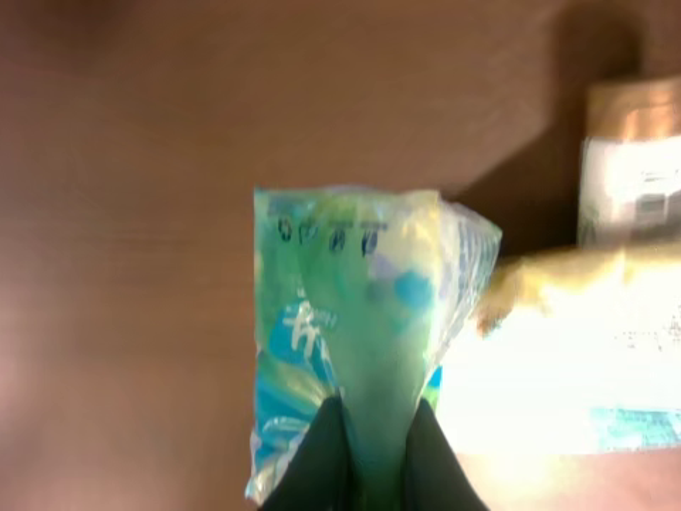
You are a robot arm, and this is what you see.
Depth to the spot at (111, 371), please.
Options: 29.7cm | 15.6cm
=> 29.7cm
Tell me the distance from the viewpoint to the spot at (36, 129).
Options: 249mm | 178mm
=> 249mm
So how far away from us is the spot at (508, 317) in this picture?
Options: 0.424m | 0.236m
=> 0.236m
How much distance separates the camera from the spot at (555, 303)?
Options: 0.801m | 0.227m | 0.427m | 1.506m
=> 0.227m
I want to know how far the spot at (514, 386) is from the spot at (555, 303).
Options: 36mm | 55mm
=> 55mm
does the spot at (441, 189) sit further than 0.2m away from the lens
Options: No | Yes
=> Yes
